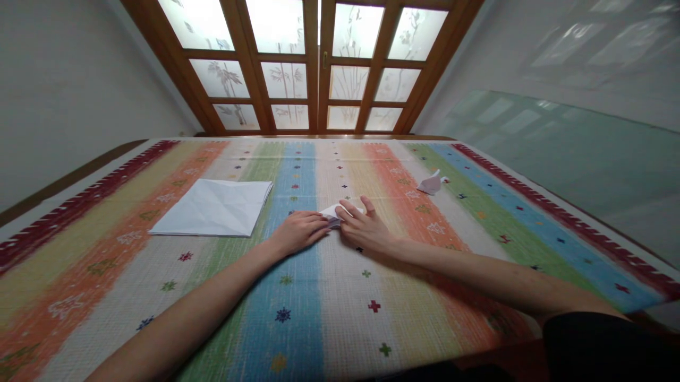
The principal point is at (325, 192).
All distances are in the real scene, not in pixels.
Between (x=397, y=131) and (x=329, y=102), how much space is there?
1.07 metres

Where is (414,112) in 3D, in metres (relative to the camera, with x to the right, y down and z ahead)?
(1.076, -1.288, 2.004)

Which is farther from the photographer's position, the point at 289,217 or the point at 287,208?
the point at 287,208

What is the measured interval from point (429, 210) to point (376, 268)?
25.7 centimetres

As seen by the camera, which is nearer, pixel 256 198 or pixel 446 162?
pixel 256 198

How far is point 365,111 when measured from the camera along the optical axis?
1971 mm

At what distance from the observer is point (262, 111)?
188.4 centimetres

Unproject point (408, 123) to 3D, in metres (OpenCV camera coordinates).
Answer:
(1.085, -1.196, 2.167)

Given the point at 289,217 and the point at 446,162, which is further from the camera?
the point at 446,162

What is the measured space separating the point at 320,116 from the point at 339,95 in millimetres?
348

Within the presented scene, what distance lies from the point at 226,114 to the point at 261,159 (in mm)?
1796

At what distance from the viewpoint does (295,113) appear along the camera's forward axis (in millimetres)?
1904

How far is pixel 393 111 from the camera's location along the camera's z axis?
2.02 metres

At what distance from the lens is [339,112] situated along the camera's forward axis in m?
1.93

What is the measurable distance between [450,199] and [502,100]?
2581 millimetres

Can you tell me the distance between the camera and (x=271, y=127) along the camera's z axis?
2062 millimetres

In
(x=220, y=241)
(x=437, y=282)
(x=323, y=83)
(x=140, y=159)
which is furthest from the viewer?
(x=323, y=83)

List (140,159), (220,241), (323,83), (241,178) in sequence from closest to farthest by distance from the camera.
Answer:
(220,241)
(241,178)
(140,159)
(323,83)

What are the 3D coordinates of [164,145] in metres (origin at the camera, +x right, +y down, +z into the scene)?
(-0.628, -0.241, 0.646)

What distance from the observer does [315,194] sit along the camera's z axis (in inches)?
18.34

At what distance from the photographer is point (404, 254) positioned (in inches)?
10.94

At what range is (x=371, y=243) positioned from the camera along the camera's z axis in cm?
29.6

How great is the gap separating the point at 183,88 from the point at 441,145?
223.1cm
